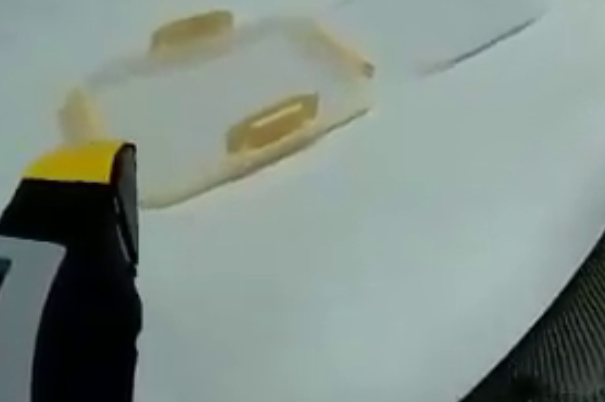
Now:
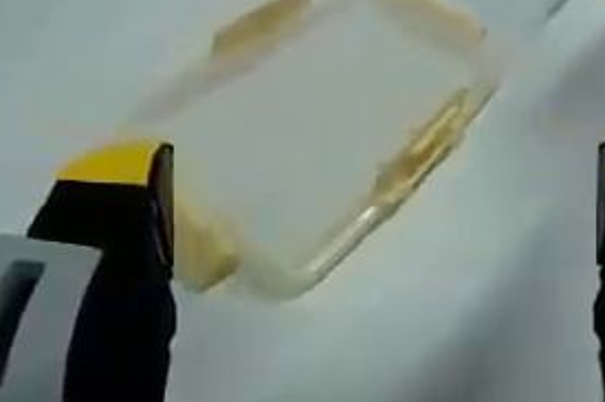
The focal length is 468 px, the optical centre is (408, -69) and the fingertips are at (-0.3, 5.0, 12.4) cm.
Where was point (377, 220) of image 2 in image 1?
[228, 178]
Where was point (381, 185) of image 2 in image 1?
[231, 148]
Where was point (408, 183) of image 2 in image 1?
[254, 154]
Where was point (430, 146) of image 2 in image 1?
[274, 128]
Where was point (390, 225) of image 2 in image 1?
[238, 183]
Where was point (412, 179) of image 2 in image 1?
[258, 152]
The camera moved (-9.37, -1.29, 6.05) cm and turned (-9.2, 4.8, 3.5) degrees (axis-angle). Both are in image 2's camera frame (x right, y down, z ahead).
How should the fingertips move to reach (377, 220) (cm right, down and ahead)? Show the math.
In image 1: (228, 178)
Lens distortion: too large to triangulate
Depth by eye: about 15.9 cm
Right of the camera: about -1.2 cm
Down from the camera: about 11.5 cm
From the fingertips = (right, down, depth) - fingertips = (-1.2, 11.5, 15.9) - (-0.3, 5.0, 12.4) = (-0.9, 6.5, 3.5) cm
Between the fingers? no
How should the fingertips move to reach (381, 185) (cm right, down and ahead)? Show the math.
In image 1: (231, 148)
Lens distortion: too large to triangulate
Depth by eye: about 15.4 cm
Right of the camera: about -1.0 cm
Down from the camera: about 9.4 cm
From the fingertips = (right, down, depth) - fingertips = (-1.0, 9.4, 15.4) - (-0.3, 5.0, 12.4) = (-0.7, 4.4, 3.0) cm
Between the fingers? no
